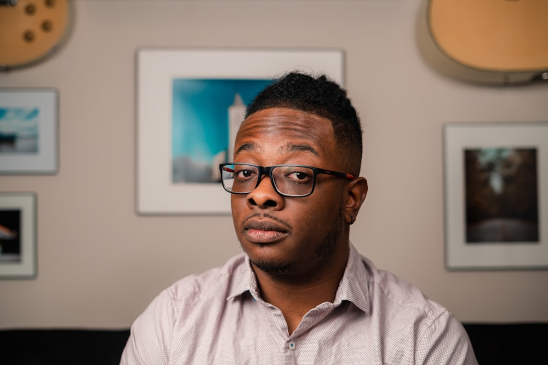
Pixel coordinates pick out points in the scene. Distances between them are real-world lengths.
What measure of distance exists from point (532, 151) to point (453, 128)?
14.9 inches

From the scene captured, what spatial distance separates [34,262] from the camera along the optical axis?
2043mm

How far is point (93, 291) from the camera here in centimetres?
206

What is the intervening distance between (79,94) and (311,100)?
1303 mm

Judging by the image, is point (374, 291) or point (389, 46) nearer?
point (374, 291)

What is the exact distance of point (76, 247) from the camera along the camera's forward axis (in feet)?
6.75

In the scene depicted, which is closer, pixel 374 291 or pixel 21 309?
pixel 374 291

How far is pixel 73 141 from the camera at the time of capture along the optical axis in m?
2.06

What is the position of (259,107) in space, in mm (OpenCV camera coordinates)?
(-40, -208, 1269)

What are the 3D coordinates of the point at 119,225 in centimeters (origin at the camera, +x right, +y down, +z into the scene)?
(-69, 19, 206)

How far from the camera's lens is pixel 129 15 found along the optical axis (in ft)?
6.79

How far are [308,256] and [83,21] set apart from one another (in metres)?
1.61

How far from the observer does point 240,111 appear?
6.75ft

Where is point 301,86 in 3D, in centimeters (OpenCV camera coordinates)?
(7, -26, 126)

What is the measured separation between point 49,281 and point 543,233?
2243 millimetres

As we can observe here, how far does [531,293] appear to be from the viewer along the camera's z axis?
2.08 metres

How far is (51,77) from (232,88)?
2.68 ft

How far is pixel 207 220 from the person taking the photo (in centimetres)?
207

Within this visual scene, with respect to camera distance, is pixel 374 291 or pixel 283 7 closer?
pixel 374 291

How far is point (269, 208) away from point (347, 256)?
13.1 inches

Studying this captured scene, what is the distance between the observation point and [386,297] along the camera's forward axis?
1.28 metres
